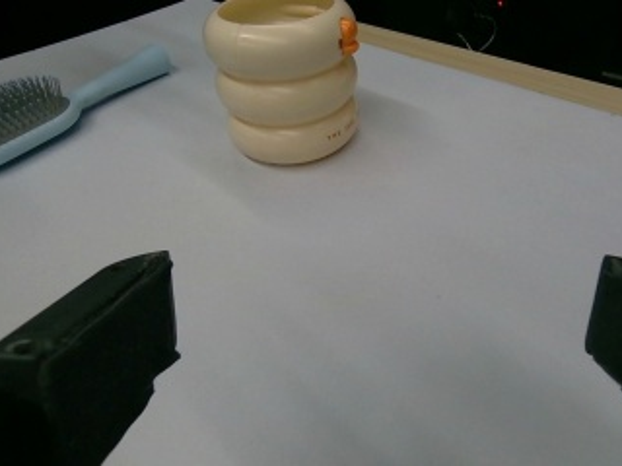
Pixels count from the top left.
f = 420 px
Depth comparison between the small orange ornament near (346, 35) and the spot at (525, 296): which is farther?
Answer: small orange ornament near (346, 35)
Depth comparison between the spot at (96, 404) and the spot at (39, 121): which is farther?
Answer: spot at (39, 121)
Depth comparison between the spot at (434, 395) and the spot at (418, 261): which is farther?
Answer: spot at (418, 261)
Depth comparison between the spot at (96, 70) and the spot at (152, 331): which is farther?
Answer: spot at (96, 70)
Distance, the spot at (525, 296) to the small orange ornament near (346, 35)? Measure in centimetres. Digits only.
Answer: 18.9
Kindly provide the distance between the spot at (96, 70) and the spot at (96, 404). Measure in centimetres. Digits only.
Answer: 52.2
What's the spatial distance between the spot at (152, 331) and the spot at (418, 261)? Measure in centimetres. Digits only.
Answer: 18.4
